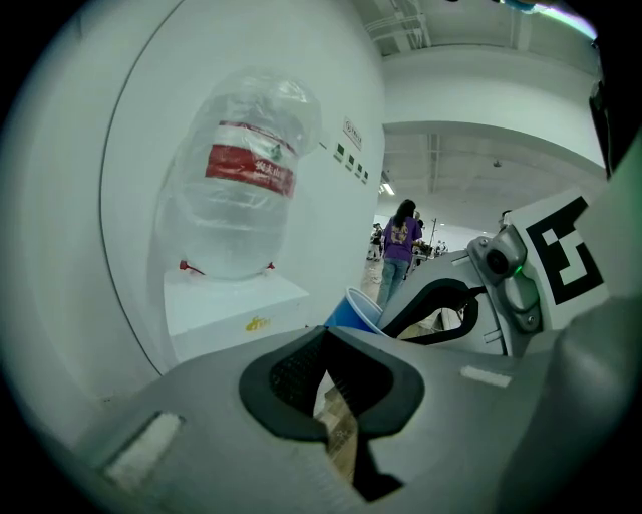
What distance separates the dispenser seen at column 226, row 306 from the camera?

22.4 cm

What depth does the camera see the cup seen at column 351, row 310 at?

12.6 cm

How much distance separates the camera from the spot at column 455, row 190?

395.5 cm

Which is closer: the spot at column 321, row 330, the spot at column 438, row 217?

the spot at column 321, row 330

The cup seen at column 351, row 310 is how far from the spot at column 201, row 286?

28.5 cm

